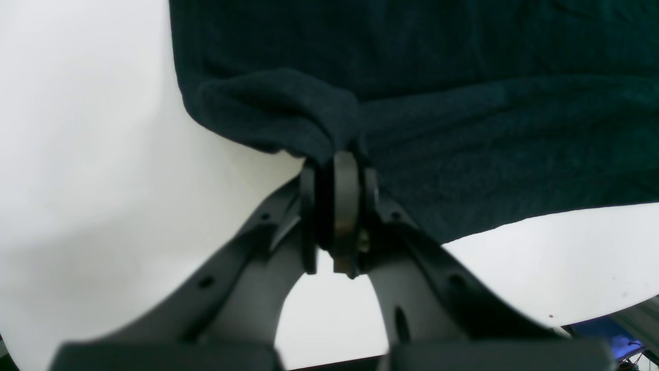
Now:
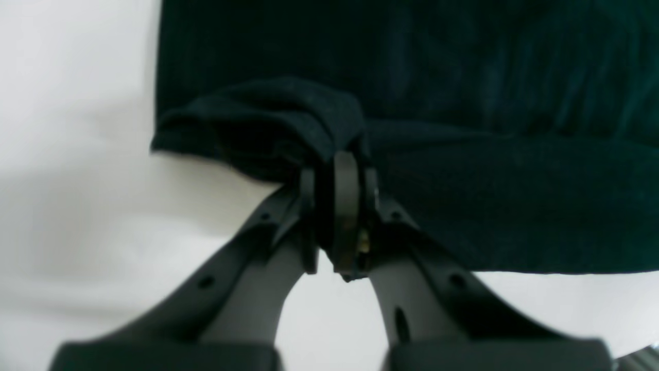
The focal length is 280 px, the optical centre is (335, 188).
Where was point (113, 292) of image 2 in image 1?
[127, 310]
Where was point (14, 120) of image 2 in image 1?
[35, 186]
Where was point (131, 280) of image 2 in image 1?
[137, 297]
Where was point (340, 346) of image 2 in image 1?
[318, 331]
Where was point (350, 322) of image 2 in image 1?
[322, 308]
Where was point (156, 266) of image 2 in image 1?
[153, 282]
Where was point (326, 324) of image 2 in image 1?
[301, 312]
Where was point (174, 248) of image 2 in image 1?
[164, 265]
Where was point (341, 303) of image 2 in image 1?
[310, 290]
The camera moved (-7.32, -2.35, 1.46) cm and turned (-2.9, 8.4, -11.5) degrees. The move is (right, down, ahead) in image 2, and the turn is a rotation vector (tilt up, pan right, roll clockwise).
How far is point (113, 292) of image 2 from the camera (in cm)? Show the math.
In image 1: (127, 310)
Lens distortion: small
Corrected for the turn = (127, 310) rotated by (2.9, -8.4, 11.5) degrees = (37, 256)
Shift in x = 37 - 113 = -76 px
Pixels from centre = 37 - 335 = -298 px
Depth = (focal length · move right - pixels from centre · move ahead) / shift = (280 · (-7.32) - (-298) · 1.46) / (-76) = (-2049.6 - (-435.08)) / (-76) = -1614.52 / (-76) = 21.2 cm
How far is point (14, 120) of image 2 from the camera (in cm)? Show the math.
In image 1: (35, 186)
Lens distortion: too large to triangulate
Depth ≈ 18.7 cm
